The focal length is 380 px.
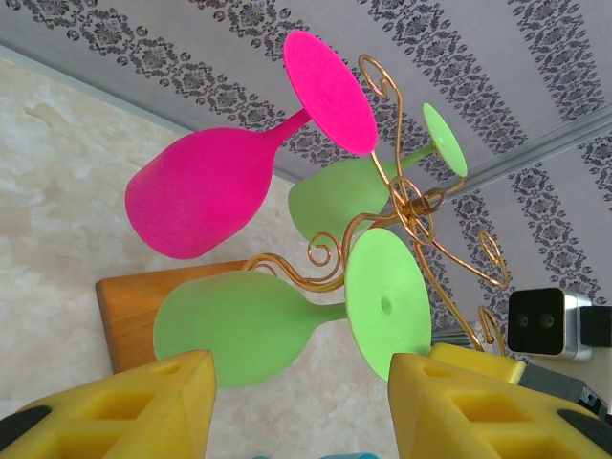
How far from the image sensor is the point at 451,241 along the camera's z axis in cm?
89.5

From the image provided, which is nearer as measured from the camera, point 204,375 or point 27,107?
point 204,375

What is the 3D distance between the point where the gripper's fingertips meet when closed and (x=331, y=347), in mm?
584

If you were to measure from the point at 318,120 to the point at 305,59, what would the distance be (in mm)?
39

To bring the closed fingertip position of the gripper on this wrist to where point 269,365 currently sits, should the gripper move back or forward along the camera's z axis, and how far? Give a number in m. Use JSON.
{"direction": "forward", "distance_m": 0.133}

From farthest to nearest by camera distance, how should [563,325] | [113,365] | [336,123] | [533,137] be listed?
[533,137], [113,365], [563,325], [336,123]

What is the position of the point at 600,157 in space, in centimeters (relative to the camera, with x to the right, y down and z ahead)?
(58.3, -14.6, 72.2)

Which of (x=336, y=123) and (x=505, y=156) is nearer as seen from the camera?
(x=336, y=123)

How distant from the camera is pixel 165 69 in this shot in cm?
51.8

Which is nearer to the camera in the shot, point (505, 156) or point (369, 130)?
point (369, 130)

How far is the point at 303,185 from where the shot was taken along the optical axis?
0.409 metres

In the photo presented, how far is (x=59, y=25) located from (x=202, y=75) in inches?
6.86

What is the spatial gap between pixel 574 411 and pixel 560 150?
2.902 feet

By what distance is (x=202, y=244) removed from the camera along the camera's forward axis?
28.0 cm

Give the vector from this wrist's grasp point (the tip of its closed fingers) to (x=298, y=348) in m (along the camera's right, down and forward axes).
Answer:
(-0.001, 0.036, 0.136)

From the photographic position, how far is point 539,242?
0.765 m

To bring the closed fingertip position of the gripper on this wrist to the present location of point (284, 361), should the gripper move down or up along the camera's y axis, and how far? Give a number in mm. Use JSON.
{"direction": "down", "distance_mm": 45}

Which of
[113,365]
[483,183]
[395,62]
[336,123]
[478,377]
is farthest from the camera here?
[483,183]

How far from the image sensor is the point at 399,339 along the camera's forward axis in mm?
182

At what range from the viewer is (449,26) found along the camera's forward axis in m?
0.514

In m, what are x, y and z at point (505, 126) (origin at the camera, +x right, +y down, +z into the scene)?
(0.408, -0.210, 0.739)

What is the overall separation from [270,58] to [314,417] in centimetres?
52.8

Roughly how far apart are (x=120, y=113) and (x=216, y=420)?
421 mm

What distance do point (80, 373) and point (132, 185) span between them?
0.217 m

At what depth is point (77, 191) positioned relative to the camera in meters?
0.430

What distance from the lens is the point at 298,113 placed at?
0.220 meters

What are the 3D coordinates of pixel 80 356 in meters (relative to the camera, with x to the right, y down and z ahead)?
(-0.218, 0.123, 0.371)
